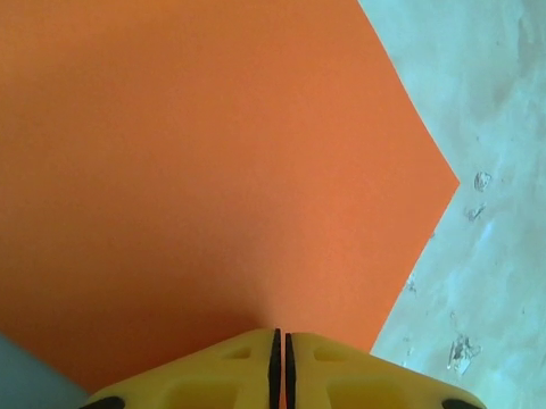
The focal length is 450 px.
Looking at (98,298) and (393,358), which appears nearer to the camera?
(98,298)

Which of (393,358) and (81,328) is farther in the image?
(393,358)

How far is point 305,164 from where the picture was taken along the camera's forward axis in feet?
0.33

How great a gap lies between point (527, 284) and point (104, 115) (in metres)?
0.16

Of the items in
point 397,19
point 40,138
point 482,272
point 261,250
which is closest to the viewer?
point 40,138

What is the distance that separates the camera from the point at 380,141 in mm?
113

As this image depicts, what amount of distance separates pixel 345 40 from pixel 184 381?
81mm

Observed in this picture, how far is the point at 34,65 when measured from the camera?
0.07m

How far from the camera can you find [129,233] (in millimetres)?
78

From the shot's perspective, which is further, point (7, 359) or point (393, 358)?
point (393, 358)

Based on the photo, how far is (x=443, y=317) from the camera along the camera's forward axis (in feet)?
0.44

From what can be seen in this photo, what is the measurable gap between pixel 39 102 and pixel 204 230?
0.116 ft

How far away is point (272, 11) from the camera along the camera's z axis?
92mm

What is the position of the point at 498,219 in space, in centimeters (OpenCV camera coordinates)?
(7.7, 0.5, 15.1)

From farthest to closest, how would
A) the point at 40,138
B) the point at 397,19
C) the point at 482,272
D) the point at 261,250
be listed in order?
the point at 482,272
the point at 397,19
the point at 261,250
the point at 40,138

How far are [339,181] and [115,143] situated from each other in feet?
0.17

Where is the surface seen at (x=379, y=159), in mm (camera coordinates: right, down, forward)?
(27, -11, 114)

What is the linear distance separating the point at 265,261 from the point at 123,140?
3.8cm

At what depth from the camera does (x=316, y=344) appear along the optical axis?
0.08 m

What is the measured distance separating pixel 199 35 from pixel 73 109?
2.7cm

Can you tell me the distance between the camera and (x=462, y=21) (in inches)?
5.19

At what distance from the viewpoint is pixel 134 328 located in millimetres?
80

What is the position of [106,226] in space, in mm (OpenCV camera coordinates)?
(-28, 4, 75)
